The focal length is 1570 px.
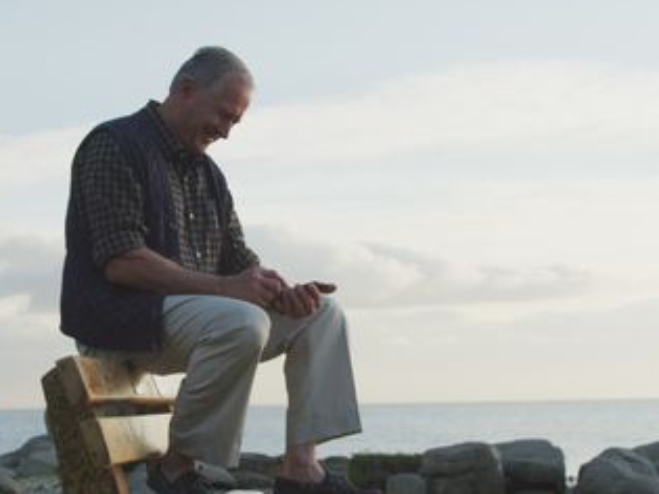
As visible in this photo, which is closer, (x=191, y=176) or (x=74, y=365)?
(x=74, y=365)

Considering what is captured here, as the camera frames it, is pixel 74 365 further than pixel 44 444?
No

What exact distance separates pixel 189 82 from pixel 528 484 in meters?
14.8

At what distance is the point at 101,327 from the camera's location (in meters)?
5.44

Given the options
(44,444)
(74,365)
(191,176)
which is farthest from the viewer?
(44,444)

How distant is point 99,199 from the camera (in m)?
5.42

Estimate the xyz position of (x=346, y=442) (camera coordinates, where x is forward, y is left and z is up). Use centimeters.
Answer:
(7419, -79, -929)

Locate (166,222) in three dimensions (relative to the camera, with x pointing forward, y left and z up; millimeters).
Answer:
(5690, 592, 87)

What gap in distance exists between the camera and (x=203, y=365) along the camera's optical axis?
5.20 meters

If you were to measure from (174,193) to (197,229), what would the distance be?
0.84 feet

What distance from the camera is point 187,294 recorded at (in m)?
5.36

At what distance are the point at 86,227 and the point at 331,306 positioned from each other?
0.92 m

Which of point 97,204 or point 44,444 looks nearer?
point 97,204

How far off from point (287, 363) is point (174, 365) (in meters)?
0.41

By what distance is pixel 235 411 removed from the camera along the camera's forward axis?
5.26 metres

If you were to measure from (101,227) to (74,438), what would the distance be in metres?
0.74

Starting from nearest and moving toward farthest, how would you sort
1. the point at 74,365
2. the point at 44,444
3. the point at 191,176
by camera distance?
the point at 74,365, the point at 191,176, the point at 44,444

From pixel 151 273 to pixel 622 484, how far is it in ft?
45.0

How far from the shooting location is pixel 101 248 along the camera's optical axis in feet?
17.6

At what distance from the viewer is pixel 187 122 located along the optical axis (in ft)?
18.8

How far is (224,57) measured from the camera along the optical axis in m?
5.60

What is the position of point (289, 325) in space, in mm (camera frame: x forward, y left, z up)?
(5587, 142, -280)

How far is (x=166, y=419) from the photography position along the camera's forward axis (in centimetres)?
610
